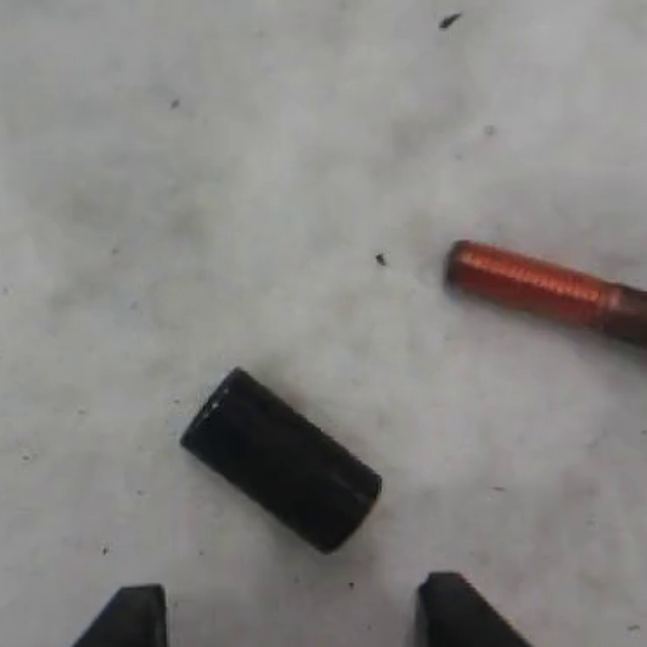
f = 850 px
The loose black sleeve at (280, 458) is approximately 17 mm in width.
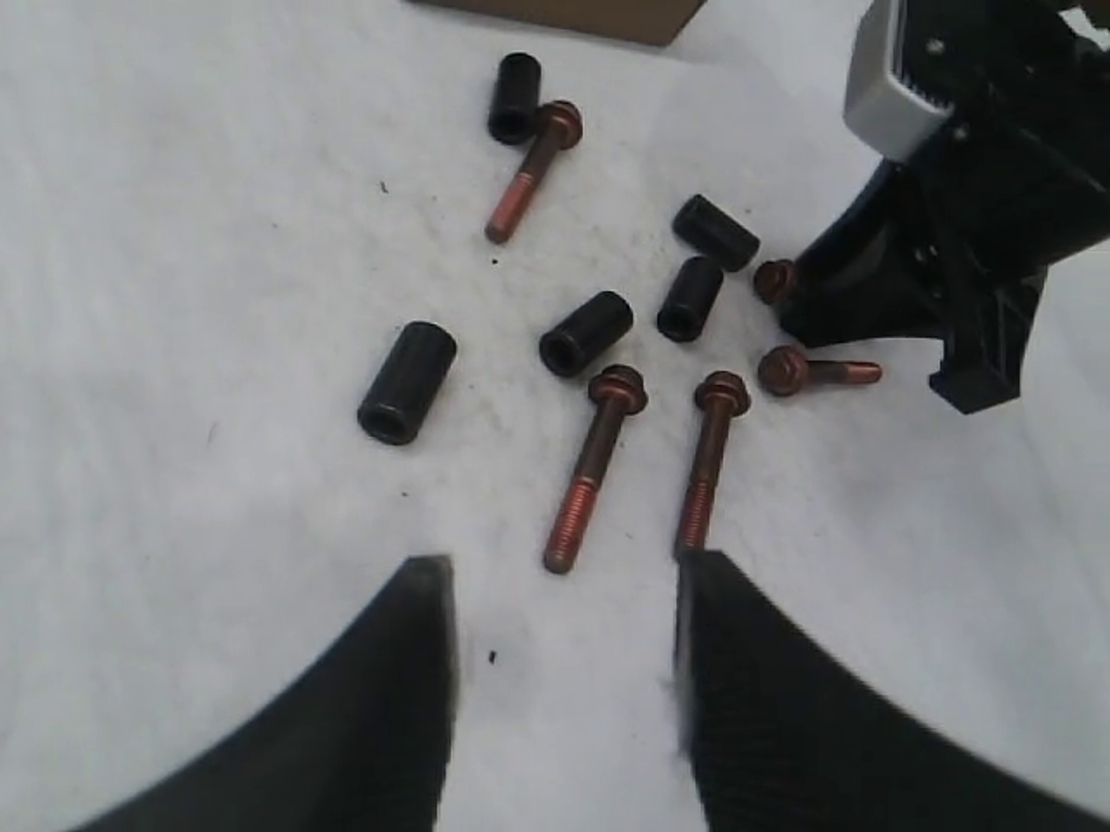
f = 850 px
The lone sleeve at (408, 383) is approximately 16 mm in width.
